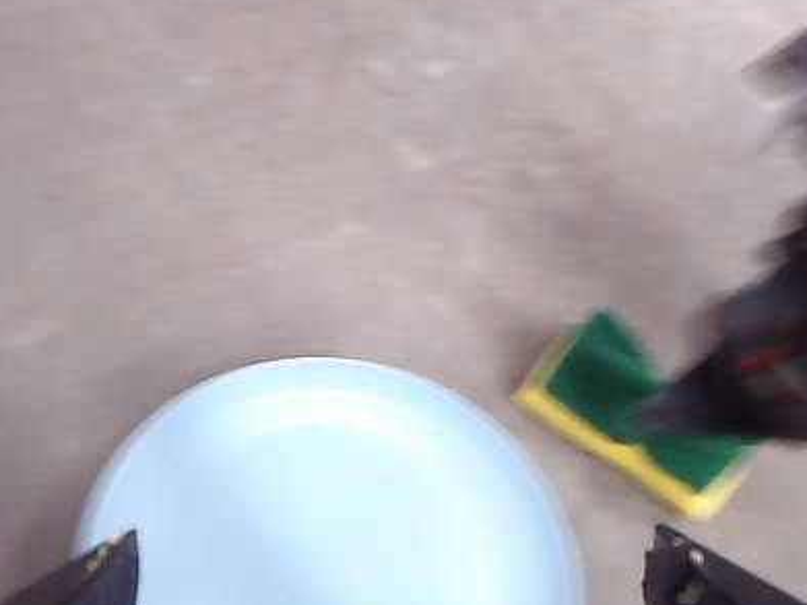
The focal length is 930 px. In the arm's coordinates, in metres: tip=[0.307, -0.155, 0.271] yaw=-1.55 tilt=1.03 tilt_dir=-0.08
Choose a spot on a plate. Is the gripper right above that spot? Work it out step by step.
Plate: pixel (339, 587)
Where the gripper would land: below the picture
Error right in the picture ≈ 0.015 m
Error up in the picture ≈ 0.115 m
Picture right, in the arm's axes = (cos(yaw), sin(yaw)) = (cos(-1.55), sin(-1.55)) = (0.021, -1.000)
Picture up, in the arm's axes = (-sin(yaw), cos(yaw)) = (1.000, 0.021)
Move = error right × picture right + error up × picture up = 0.015 × (0.021, -1.000) + 0.115 × (1.000, 0.021) = (0.115, -0.013) m
Goal = tip + move = (0.307, -0.155) + (0.115, -0.013) = (0.422, -0.168) m
Length of the move = √(0.115² + (-0.013)²) = 0.116 m
Lined up (within 0.02 m)? 0.116 ≥ 0.02, so no
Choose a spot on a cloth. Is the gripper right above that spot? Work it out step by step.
Cloth: pixel (616, 401)
Where the gripper would land: below the picture
Error right in the picture ≈ 0.145 m
Error up in the picture ≈ 0.208 m
Picture right, in the arm's axes = (cos(yaw), sin(yaw)) = (cos(-1.55), sin(-1.55)) = (0.021, -1.000)
Picture up, in the arm's axes = (-sin(yaw), cos(yaw)) = (1.000, 0.021)
Move = error right × picture right + error up × picture up = 0.145 × (0.021, -1.000) + 0.208 × (1.000, 0.021) = (0.211, -0.141) m
Goal = tip + move = (0.307, -0.155) + (0.211, -0.141) = (0.518, -0.296) m
Length of the move = √(0.211² + (-0.141)²) = 0.254 m
Lined up (within 0.02 m)? 0.254 ≥ 0.02, so no
